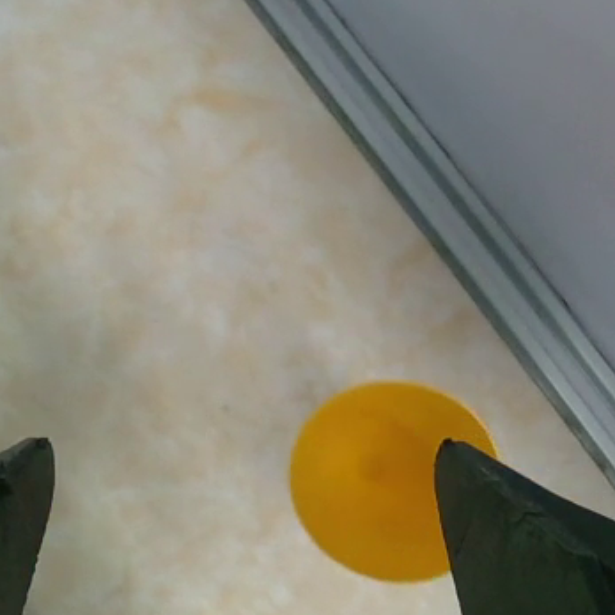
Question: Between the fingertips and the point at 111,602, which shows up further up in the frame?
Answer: The fingertips.

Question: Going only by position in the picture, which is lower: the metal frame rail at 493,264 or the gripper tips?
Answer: The gripper tips.

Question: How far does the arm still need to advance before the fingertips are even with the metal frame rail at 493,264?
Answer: 10.3 inches.

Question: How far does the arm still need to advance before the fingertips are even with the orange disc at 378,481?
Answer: 2.5 inches.

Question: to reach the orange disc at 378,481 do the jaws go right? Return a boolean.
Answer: True

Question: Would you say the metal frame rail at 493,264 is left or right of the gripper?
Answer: Right.

